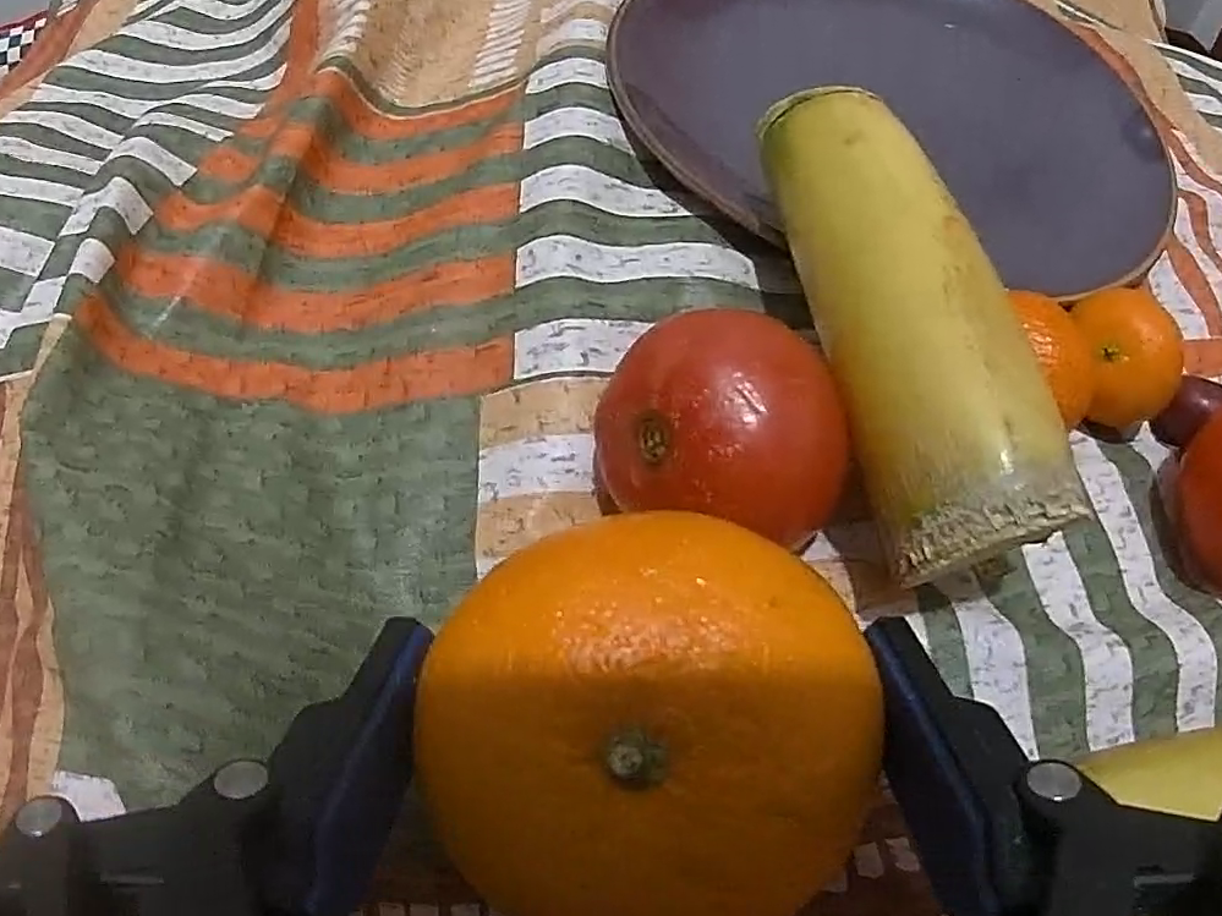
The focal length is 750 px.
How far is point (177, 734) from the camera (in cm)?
9.0
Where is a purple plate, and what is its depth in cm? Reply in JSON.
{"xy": [1052, 158], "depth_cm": 21.3}
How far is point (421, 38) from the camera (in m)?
0.23
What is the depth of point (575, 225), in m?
0.18
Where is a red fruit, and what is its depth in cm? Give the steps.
Pixel: (719, 417)
Edge pixels: (605, 392), (847, 446)
Apparent size = √((847 − 605)² + (446 − 392)²) = 248 px
Real size ≈ 4.2 cm
Distance from the camera = focal length × real size / apparent size = 750 × 4.2 / 248 = 12.7 cm
